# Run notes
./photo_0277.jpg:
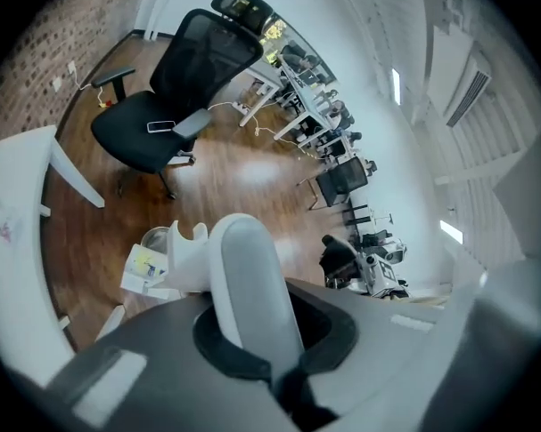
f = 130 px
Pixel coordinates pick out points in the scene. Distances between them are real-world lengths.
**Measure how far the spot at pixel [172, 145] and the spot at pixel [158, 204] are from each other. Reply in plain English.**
Taking depth into account, the spot at pixel [172, 145] and the spot at pixel [158, 204] are 0.54 m apart.

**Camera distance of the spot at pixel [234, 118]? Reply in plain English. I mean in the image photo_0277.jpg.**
Relative to the camera, the spot at pixel [234, 118] sits at a depth of 1.52 m.

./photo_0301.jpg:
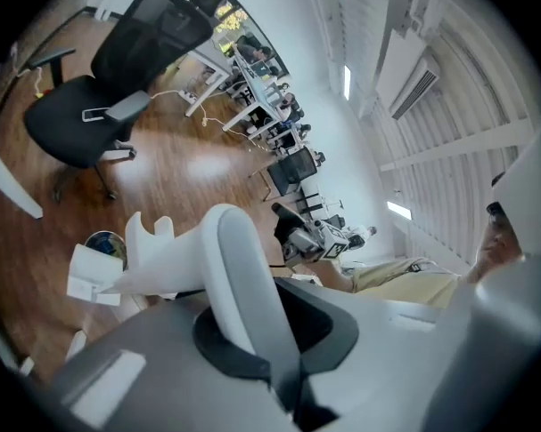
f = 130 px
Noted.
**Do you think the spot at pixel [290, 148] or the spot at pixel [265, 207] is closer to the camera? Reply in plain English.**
In the comparison between the spot at pixel [290, 148] and the spot at pixel [265, 207], the closer to the camera is the spot at pixel [265, 207].

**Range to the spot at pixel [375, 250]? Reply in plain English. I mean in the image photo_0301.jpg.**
Relative to the camera, the spot at pixel [375, 250] sits at a depth of 3.59 m.

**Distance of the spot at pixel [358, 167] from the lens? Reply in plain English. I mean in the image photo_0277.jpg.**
The camera sees the spot at pixel [358, 167] at a depth of 1.79 m.

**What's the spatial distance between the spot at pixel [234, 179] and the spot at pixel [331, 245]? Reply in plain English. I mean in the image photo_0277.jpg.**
In the real scene, the spot at pixel [234, 179] and the spot at pixel [331, 245] are separated by 1.28 m, point to point.

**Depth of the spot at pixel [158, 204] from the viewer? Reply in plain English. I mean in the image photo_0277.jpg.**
The distance between the lens and the spot at pixel [158, 204] is 0.84 m.

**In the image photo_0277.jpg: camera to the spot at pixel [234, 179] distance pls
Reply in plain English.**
From where the picture was taken, the spot at pixel [234, 179] is about 1.36 m away.

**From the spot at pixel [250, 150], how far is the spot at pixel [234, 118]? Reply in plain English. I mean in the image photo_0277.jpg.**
Measured point to point, the spot at pixel [250, 150] and the spot at pixel [234, 118] are 0.51 m apart.

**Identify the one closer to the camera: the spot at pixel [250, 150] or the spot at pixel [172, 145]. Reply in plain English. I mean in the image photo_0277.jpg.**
Of the spot at pixel [250, 150] and the spot at pixel [172, 145], the shallower in depth is the spot at pixel [172, 145].

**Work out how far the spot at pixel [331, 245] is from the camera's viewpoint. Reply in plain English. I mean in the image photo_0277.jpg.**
Relative to the camera, the spot at pixel [331, 245] sits at a depth of 0.28 m.

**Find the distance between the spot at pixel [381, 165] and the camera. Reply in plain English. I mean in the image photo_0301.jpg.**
Seen from the camera, the spot at pixel [381, 165] lies at a depth of 3.23 m.

